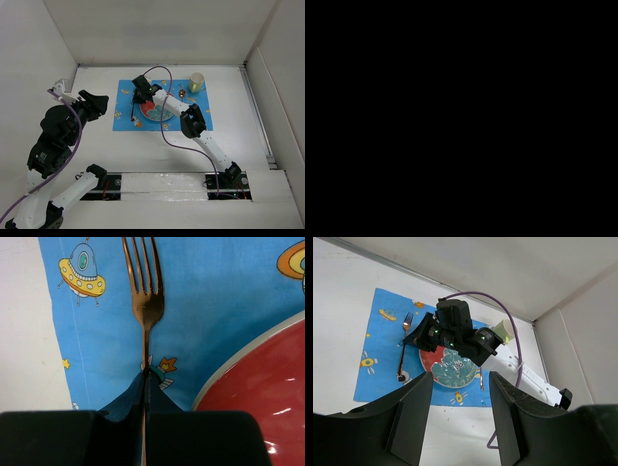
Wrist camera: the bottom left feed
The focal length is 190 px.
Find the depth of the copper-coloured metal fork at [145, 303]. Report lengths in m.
0.128m

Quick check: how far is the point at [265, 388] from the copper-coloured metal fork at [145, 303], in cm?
8.9cm

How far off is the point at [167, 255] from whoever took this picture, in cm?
11.4cm

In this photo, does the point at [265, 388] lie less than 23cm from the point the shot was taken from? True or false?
true

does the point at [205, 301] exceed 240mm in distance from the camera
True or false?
false

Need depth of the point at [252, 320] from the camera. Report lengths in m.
0.103m

